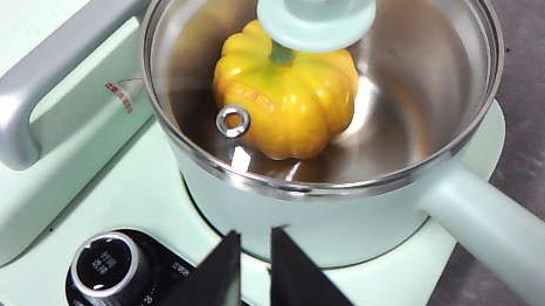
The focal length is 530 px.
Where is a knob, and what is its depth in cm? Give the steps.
Location: (110, 269)
Opposite edges: (85, 244), (138, 298)
Size in pixels = √((138 − 85)² + (298 − 244)²) = 76 px
Real size ≈ 3.7 cm
Distance from the camera = focal length × real size ÷ size in pixels = 530 × 3.7 ÷ 76 = 25.8 cm
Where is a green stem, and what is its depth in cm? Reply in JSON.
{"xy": [280, 58], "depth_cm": 27.5}
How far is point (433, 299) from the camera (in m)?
0.307
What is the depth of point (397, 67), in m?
0.288
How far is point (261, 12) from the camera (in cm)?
22.5
